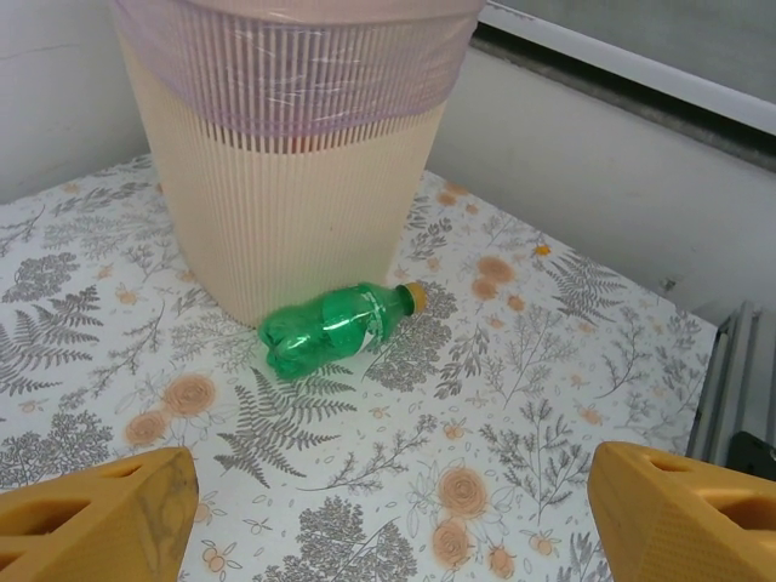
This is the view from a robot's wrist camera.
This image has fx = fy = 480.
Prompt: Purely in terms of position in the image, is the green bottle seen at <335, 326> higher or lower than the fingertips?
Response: Higher.

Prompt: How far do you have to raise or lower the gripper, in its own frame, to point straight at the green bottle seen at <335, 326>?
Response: 5.1 in down.

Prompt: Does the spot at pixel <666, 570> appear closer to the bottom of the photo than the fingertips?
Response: Yes.

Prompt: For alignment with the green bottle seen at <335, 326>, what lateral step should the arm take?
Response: 1.8 in left.

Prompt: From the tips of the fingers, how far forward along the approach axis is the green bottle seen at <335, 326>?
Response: 11.3 in.

